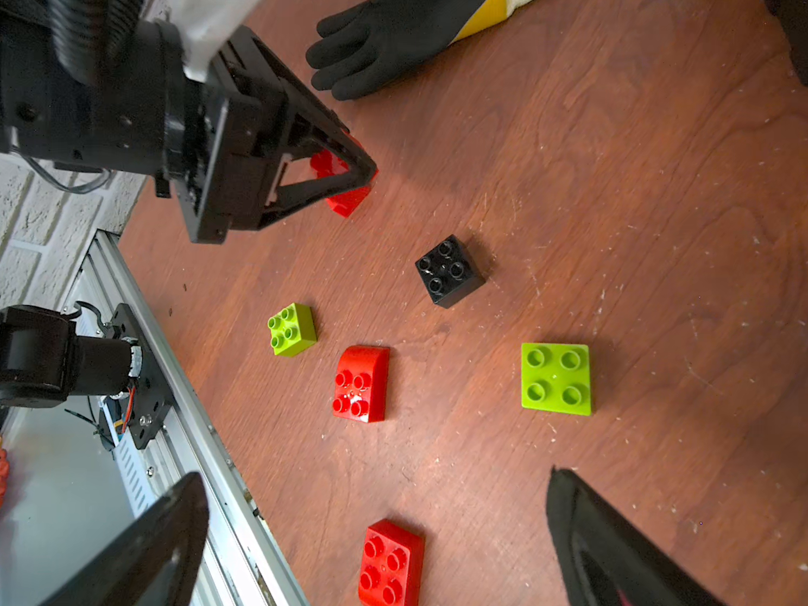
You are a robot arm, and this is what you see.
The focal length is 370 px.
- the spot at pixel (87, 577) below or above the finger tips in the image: below
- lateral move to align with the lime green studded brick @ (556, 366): 3.4 in to the right
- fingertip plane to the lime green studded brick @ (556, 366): 3.4 in
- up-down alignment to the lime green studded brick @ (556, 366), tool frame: 1.1 in down
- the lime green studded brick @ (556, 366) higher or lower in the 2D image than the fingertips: higher
